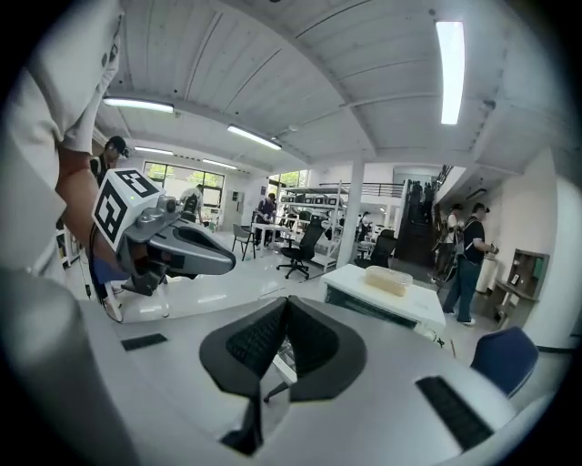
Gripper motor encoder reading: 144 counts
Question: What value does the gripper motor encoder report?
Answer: The gripper motor encoder reports 144 counts.

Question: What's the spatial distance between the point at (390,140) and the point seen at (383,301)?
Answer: From the point at (390,140) to the point seen at (383,301) it is 10.8 ft.

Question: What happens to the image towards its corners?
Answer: The corners fade into black, as is common with a fisheye lens.

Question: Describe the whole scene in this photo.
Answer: A wide-angle view shows a bright, open workspace with white walls, a shiny floor and long ceiling lights. Dark gripper jaws are in the foreground, and a person at the left holds a device with a black-and-white marker cube. Further back there are tables, chairs, shelves and several people standing around.

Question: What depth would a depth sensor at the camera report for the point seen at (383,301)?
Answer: Measured from the camera, the point seen at (383,301) is 1.1 ft away.

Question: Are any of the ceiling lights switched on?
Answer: Yes, several ceiling lights are glowing.

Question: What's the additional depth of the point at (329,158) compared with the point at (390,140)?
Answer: From the camera, the point at (329,158) is more distant than the point at (390,140) by 4.8 ft.

